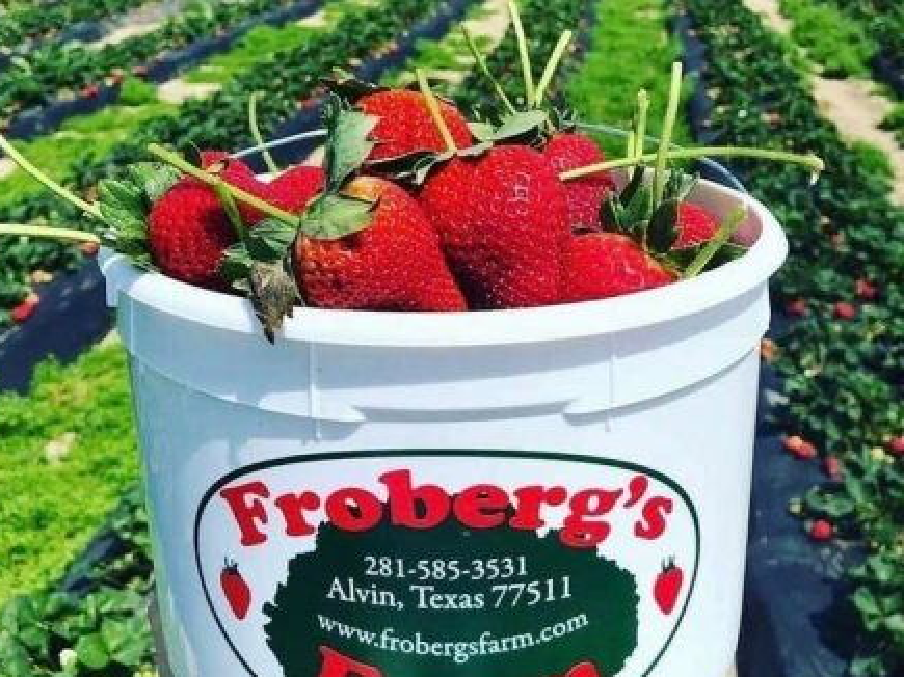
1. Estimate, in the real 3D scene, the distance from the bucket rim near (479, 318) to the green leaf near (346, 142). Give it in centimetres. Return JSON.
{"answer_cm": 7.3}
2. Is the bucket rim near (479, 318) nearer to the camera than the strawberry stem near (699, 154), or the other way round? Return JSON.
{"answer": "bucket rim"}
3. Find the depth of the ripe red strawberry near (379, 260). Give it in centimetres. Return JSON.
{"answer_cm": 57.8}
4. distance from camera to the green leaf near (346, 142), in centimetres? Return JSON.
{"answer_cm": 59.0}
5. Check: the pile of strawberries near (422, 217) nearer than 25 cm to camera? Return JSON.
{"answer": false}
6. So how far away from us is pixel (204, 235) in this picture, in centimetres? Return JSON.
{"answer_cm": 60.6}
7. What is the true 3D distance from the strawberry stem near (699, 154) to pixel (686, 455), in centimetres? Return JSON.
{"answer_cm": 10.6}
